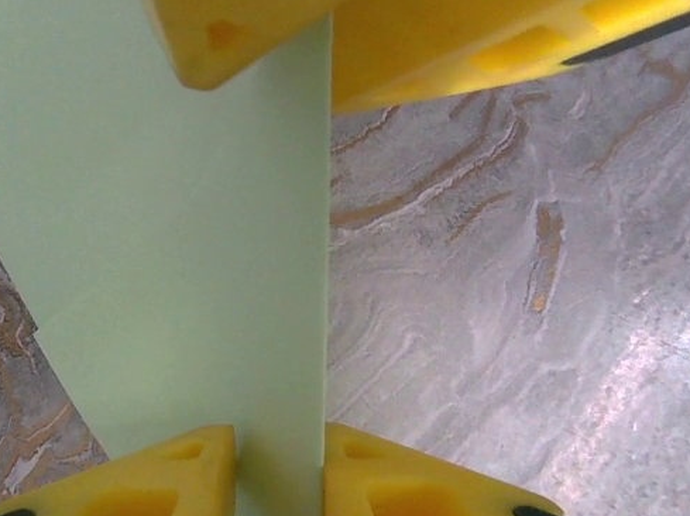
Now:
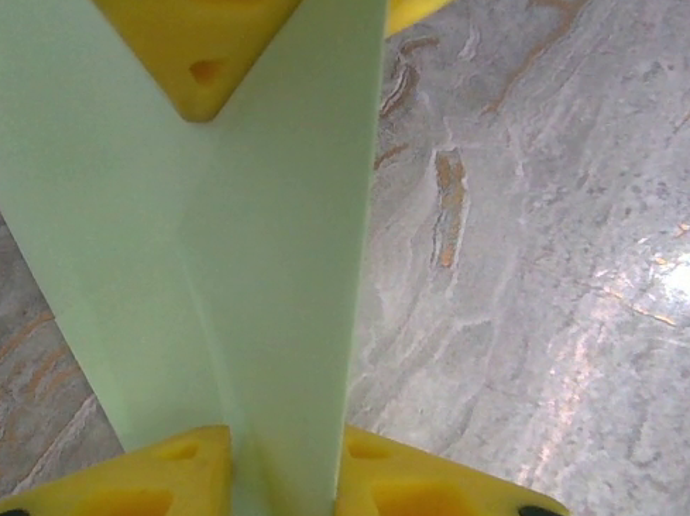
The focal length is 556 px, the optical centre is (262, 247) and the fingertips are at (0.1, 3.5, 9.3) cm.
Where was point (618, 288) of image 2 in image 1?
out of view
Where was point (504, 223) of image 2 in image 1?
[597, 277]
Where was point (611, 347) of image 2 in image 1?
out of view
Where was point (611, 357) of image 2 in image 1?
out of view
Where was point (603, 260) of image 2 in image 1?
out of view
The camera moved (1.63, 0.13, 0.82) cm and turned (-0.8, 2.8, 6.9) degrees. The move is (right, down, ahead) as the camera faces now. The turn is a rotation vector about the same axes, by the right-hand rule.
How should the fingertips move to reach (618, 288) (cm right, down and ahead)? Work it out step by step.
Same point in image 1: out of view, so can't triangulate
Depth by eye ≈ 10.6 cm
Right of the camera = (x - centre x) × depth / focal length = (618 - 262) × 10.6 / 556 = 6.8 cm
Down from the camera = (y - centre y) × depth / focal length = (288 - 247) × 10.6 / 556 = 0.8 cm
Offset = (right, down, depth) - fingertips = (6.8, 0.8, 10.6) - (0.1, 3.5, 9.3) = (6.7, -2.7, 1.3) cm
Between the fingers? no
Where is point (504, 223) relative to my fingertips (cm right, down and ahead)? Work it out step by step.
Same point in image 1: (597, 277)
Lens distortion: small
Without the rotation = (597, 277) rotated by (0.8, -2.8, -6.9) degrees = (562, 231)
Parallax in x = 562 - 504 = 58 px
Pixels from centre = 562 - 262 = 300 px
Depth = (focal length × move right - pixels from centre × move ahead) / parallax = (556 × 1.63 - 300 × 0.82) / 58 = (906.28 - 246) / 58 = 660.28 / 58 = 11.4 cm
Right of the camera = (x - centre x) × depth / focal length = (504 - 262) × 11.4 / 556 = 5.0 cm
Down from the camera = (y - centre y) × depth / focal length = (223 - 247) × 11.4 / 556 = -0.5 cm
Offset = (right, down, depth) - fingertips = (5.0, -0.5, 11.4) - (0.1, 3.5, 9.3) = (4.9, -4.0, 2.1) cm
Between the fingers? no
